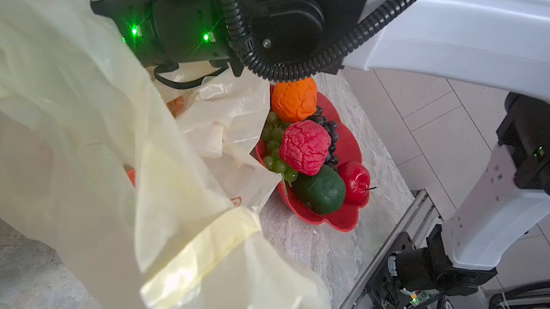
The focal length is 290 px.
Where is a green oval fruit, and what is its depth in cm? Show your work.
Location: (320, 190)
Edges: (306, 175), (341, 206)
Apparent span = sqrt((341 - 306)**2 + (206 - 175)**2) = 47 px
True span ~ 6.5 cm
Distance = focal length * true span / apparent span = 290 * 6.5 / 47 = 40.1 cm
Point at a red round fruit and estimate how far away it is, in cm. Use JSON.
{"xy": [354, 181], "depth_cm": 45.6}
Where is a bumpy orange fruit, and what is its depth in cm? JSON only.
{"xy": [295, 100], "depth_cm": 41.9}
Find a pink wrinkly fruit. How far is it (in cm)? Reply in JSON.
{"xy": [305, 147], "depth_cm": 38.1}
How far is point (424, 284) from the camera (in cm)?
46.9
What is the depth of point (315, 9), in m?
0.17
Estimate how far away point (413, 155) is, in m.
0.76
